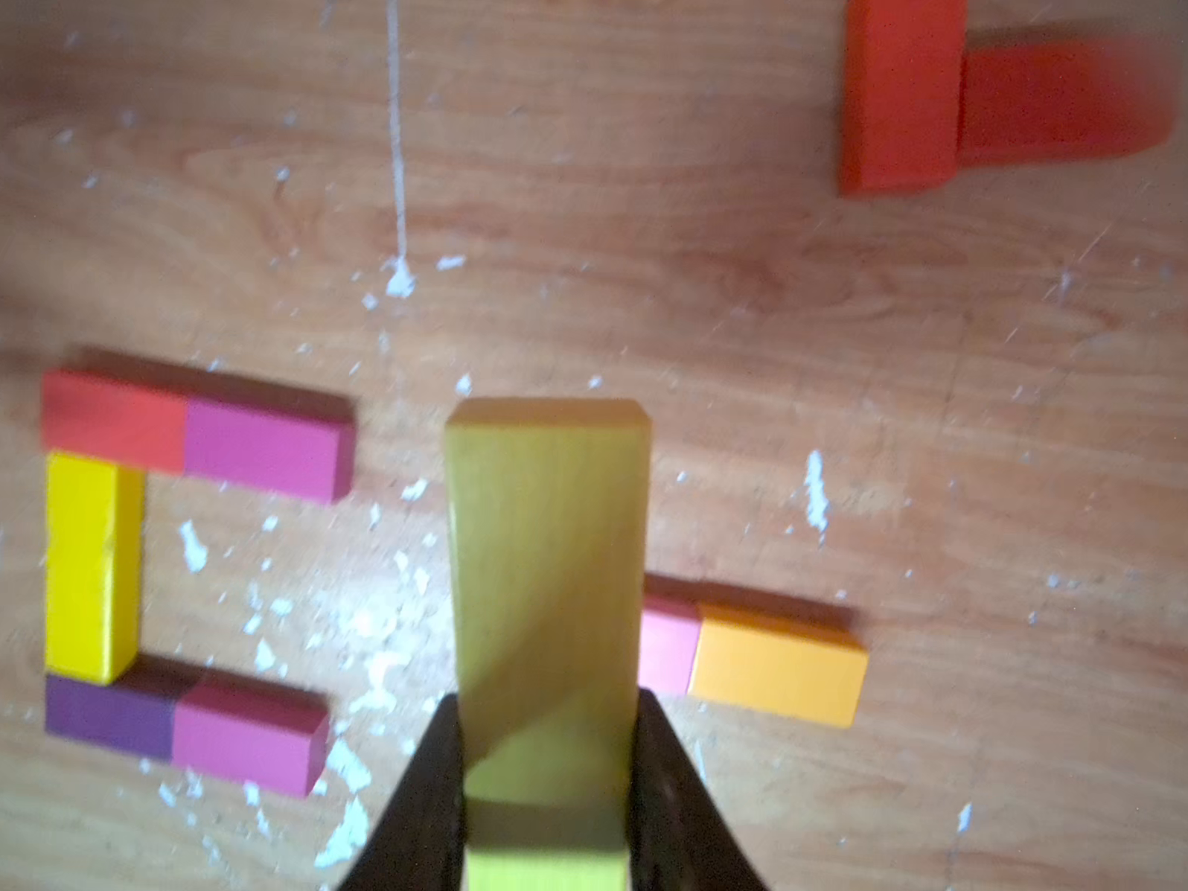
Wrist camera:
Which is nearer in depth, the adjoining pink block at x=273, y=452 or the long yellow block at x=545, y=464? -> The long yellow block
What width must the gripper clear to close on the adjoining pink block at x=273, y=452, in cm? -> 2.8 centimeters
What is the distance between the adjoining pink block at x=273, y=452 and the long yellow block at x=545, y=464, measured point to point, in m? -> 0.154 meters
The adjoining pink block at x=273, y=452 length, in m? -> 0.064 meters
